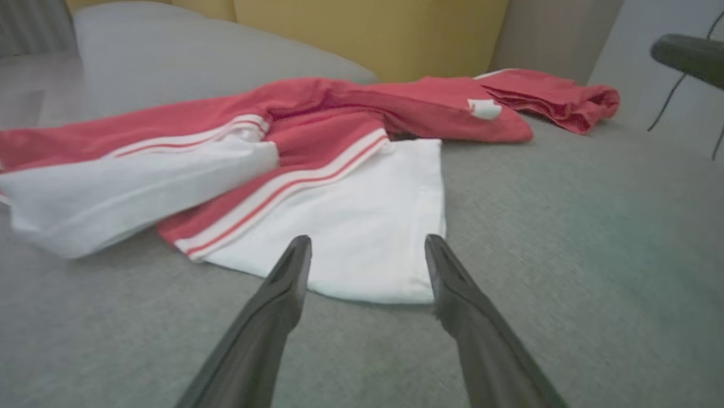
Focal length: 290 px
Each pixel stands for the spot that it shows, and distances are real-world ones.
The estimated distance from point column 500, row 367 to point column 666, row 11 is 98.3 cm.
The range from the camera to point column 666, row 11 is 61.7 cm.
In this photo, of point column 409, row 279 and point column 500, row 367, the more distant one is point column 409, row 279.
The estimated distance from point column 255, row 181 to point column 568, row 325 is 18.9 cm.
